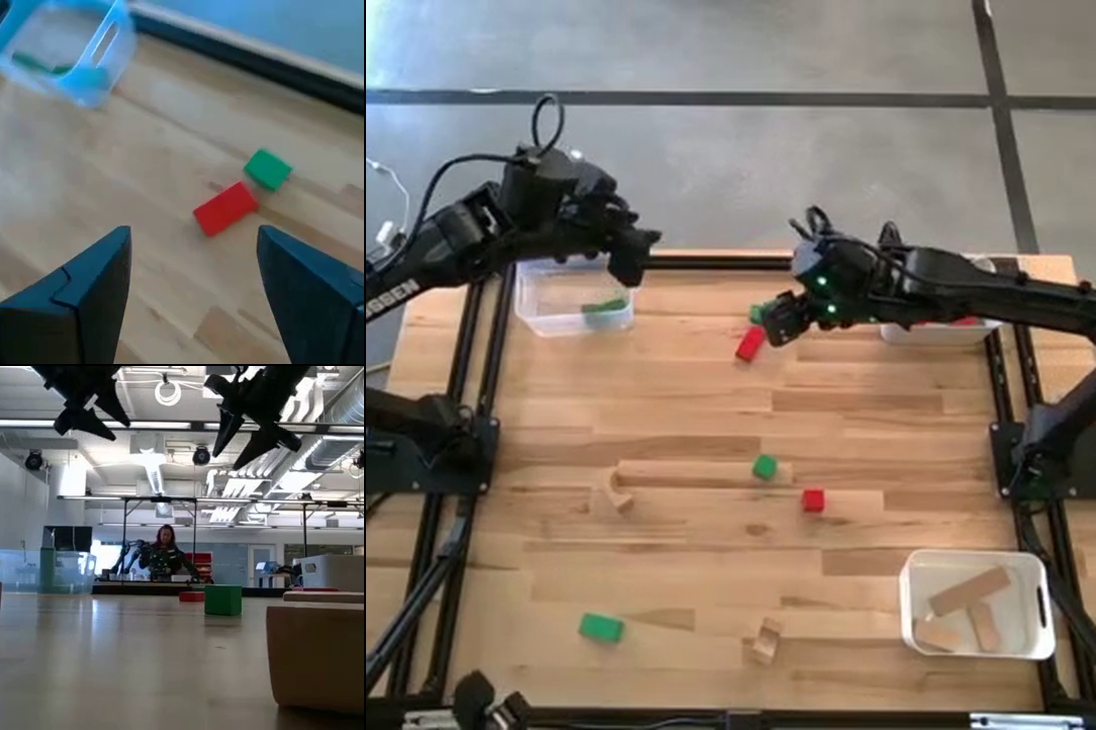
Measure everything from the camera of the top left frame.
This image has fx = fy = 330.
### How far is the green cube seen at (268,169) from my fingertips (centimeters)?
23 cm

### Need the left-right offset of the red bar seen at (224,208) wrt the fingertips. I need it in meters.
right 0.05 m

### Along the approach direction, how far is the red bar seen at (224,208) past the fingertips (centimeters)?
20 cm

